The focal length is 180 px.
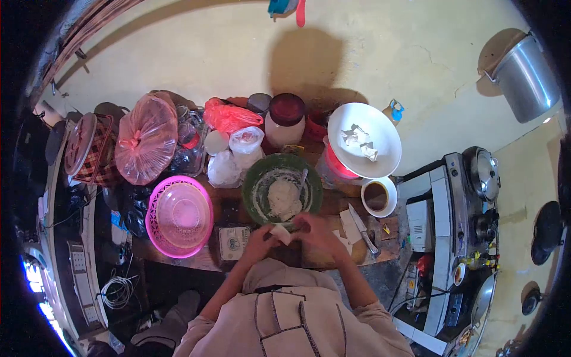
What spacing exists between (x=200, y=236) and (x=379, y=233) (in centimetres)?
62.9

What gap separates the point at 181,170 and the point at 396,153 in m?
0.715

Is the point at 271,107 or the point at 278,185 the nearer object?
the point at 271,107

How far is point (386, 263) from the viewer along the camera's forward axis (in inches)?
50.10

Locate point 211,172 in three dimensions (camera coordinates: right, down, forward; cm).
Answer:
(-24.7, -2.1, 51.7)

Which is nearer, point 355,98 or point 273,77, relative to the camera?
point 273,77

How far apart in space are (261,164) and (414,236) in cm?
152.8

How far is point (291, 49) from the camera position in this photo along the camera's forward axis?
0.417m

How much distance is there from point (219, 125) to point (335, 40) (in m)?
0.419

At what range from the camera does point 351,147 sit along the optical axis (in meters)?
0.421

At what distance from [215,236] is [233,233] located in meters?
0.063

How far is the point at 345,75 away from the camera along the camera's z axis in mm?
495

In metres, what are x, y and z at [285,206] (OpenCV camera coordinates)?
(-0.025, 0.090, 0.604)

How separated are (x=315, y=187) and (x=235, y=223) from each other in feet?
0.958

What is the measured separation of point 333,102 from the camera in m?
0.613

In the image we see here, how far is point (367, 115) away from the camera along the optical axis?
1.365 feet

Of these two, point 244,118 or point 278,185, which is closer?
point 244,118

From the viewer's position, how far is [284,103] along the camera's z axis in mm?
506

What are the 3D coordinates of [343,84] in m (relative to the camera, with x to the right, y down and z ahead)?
(0.166, -0.316, 0.532)

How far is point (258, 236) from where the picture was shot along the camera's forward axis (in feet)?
1.385

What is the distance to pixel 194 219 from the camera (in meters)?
0.556
